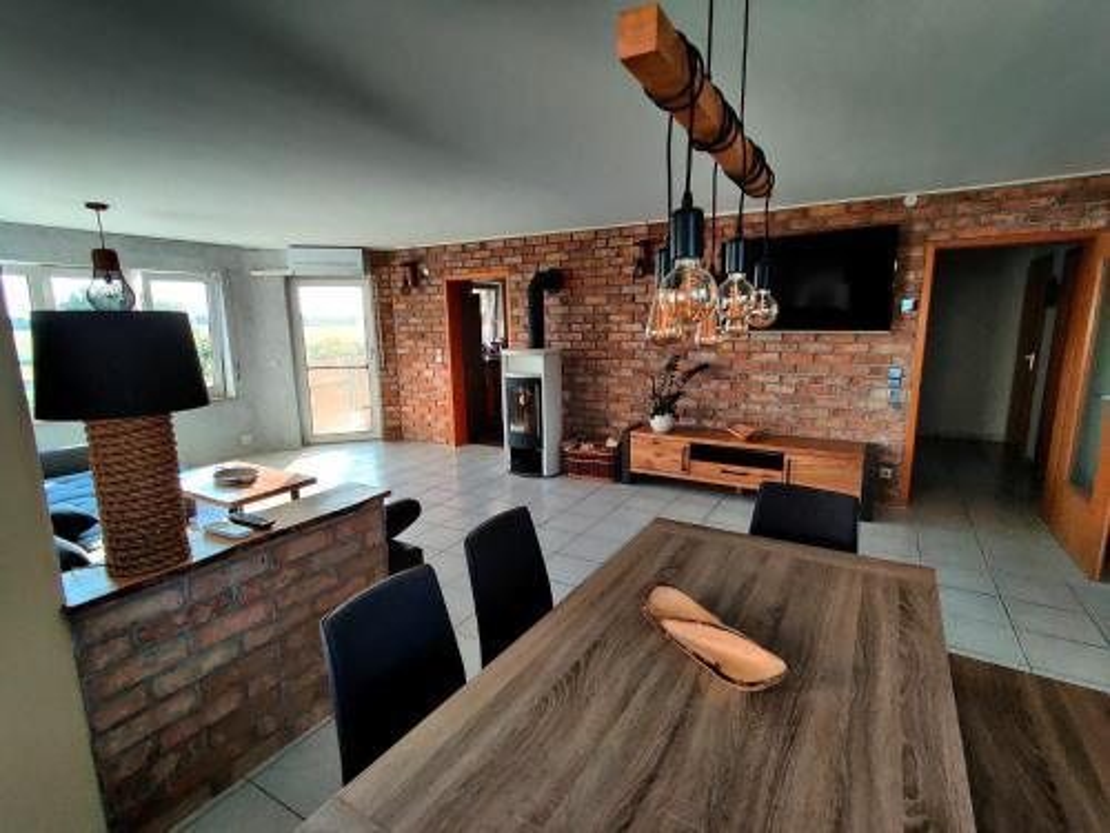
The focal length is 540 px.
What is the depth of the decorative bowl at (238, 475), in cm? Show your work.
Opposite edges: (212, 476), (258, 476)
Real span ≈ 28.4 cm
Apparent span = 258 − 212 = 46 px
Depth = focal length × real span / apparent span = 540 × 28.4 / 46 = 333.4 cm
